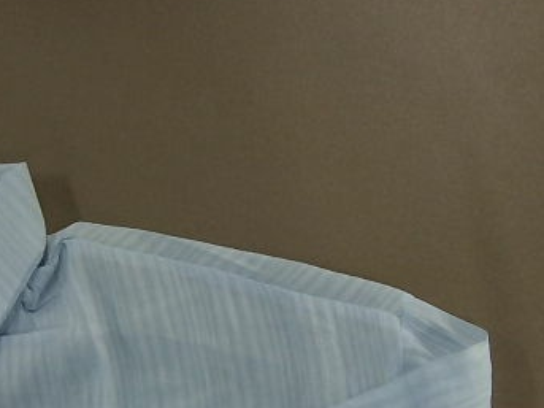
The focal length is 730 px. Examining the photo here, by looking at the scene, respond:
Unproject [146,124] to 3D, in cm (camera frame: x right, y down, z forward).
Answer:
(-5.6, -3.5, 32.7)

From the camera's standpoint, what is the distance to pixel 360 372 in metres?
0.292

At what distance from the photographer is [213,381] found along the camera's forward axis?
30.0 cm

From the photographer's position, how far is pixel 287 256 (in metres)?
0.308

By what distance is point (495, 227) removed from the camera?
0.300 meters

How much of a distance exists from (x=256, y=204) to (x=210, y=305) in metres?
0.047

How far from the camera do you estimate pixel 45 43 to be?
0.340 meters

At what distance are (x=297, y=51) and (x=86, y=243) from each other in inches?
4.90

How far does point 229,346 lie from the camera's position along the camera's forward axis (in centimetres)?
30.2

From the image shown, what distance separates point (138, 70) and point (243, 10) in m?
0.055

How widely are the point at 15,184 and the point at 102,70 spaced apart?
0.214ft

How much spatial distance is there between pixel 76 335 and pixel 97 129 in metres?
0.092

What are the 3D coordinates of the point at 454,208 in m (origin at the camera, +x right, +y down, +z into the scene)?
(0.075, 0.002, 0.303)

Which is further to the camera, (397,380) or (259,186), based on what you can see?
(259,186)

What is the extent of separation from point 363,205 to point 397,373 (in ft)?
0.228

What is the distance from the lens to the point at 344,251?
305mm

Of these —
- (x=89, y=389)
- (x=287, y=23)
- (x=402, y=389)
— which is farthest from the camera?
(x=287, y=23)

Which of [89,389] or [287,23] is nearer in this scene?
[89,389]

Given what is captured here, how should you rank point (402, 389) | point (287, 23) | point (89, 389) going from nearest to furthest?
point (402, 389), point (89, 389), point (287, 23)

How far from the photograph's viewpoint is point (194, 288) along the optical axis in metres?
0.309

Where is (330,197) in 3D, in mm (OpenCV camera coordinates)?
(25, -3, 310)

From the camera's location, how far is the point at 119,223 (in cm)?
31.9

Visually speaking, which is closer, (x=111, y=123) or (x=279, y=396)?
(x=279, y=396)
